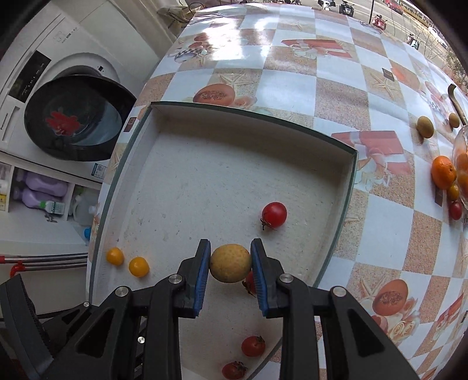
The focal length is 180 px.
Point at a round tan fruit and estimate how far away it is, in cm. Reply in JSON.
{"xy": [230, 263], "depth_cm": 10.6}
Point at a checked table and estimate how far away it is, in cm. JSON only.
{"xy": [292, 85], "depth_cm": 16.3}
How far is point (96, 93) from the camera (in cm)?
31.5
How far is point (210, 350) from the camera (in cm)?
13.9
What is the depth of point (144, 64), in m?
0.822
